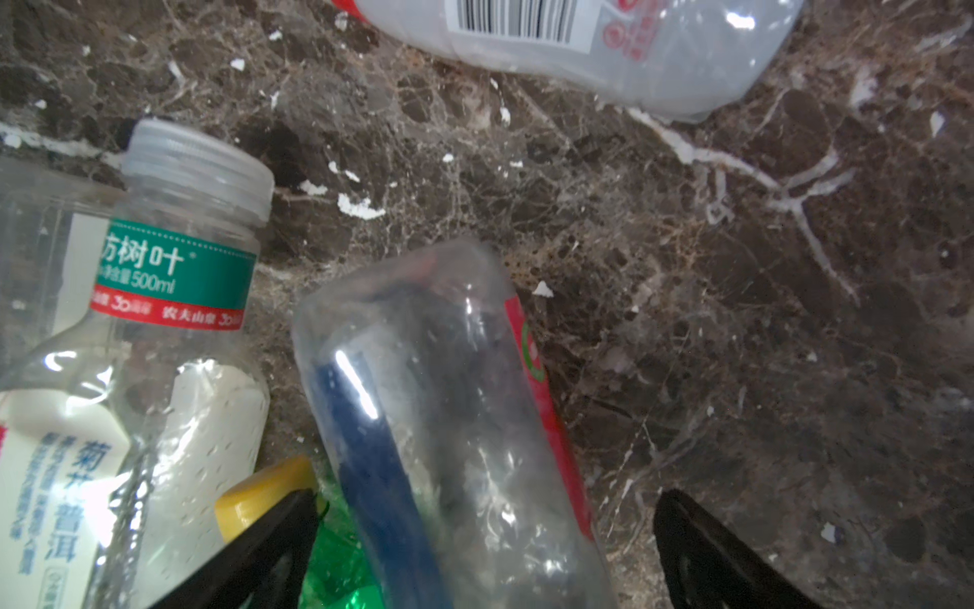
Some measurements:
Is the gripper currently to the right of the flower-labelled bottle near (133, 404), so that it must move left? yes
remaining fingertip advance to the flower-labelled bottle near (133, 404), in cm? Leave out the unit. 1.6
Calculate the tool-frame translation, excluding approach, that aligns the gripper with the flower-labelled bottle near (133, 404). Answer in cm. left by 9.9, up by 2.3
